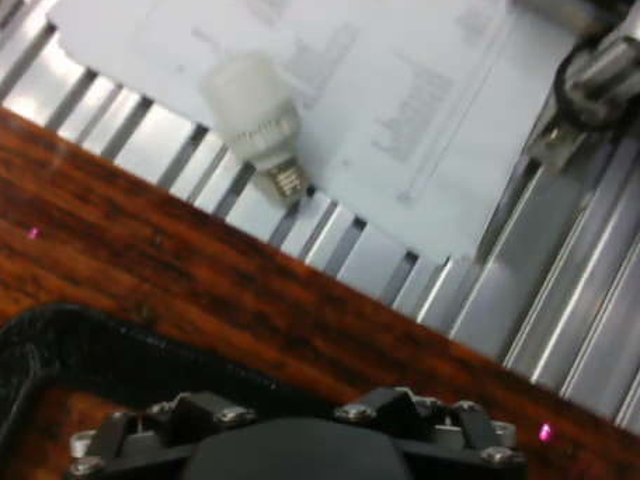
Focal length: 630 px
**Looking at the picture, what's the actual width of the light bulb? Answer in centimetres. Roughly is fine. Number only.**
5

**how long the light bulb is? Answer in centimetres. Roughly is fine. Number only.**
10

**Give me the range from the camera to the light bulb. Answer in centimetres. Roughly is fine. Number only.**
38

